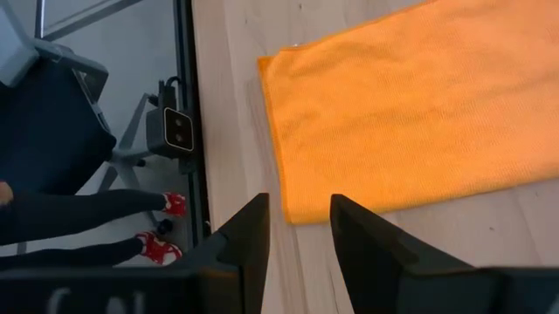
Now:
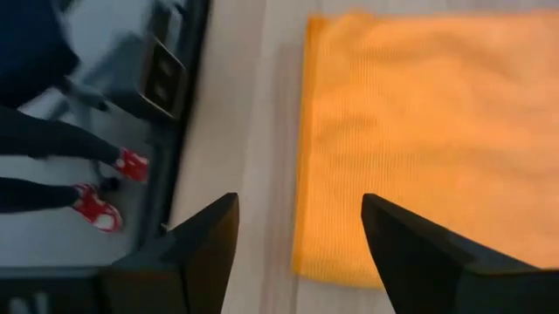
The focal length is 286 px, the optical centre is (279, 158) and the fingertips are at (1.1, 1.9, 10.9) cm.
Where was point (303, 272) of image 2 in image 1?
[293, 220]
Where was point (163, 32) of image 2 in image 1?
[172, 100]
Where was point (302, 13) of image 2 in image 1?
[253, 57]
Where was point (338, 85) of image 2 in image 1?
[286, 98]
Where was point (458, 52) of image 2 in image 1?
[356, 53]
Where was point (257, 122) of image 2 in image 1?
[244, 139]
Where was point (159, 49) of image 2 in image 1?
[169, 112]
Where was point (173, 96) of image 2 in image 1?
[189, 138]
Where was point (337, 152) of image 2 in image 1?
[297, 141]
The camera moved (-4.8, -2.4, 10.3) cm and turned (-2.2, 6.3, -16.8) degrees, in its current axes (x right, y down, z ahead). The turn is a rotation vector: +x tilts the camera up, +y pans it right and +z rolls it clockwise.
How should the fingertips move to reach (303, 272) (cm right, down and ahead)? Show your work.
Same point in image 1: (293, 220)
Lens distortion: small
Without the rotation = (293, 220) rotated by (2.2, -6.3, 16.8) degrees = (245, 206)
Parallax in y = 206 - 272 = -66 px
Pixels from centre = 206 - 158 = 48 px
Depth = (focal length × move down - pixels from centre × move ahead) / parallax = (286 × (-2.4) - 48 × 10.3) / (-66) = (-686.4 - 494.4) / (-66) = -1180.8 / (-66) = 17.9 cm
Right of the camera = (x - centre x) × depth / focal length = (303 - 279) × 17.9 / 286 = 1.5 cm
Down from the camera = (y - centre y) × depth / focal length = (272 - 158) × 17.9 / 286 = 7.1 cm
Offset = (right, down, depth) - fingertips = (1.5, 7.1, 17.9) - (1.1, 1.9, 10.9) = (0.4, 5.2, 7.0) cm
Between the fingers? no
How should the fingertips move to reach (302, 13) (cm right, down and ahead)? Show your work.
Same point in image 1: (253, 57)
Lens distortion: small
Without the rotation = (253, 57) rotated by (2.2, -6.3, 16.8) degrees = (254, 36)
Parallax in x = 254 - 302 = -48 px
Pixels from centre = 254 - 279 = -25 px
Depth = (focal length × move right - pixels from centre × move ahead) / parallax = (286 × (-4.8) - (-25) × 10.3) / (-48) = (-1372.8 - (-257.5)) / (-48) = -1115.3 / (-48) = 23.2 cm
Right of the camera = (x - centre x) × depth / focal length = (302 - 279) × 23.2 / 286 = 1.9 cm
Down from the camera = (y - centre y) × depth / focal length = (13 - 158) × 23.2 / 286 = -11.8 cm
Offset = (right, down, depth) - fingertips = (1.9, -11.8, 23.2) - (1.1, 1.9, 10.9) = (0.8, -13.7, 12.3) cm
Between the fingers? no
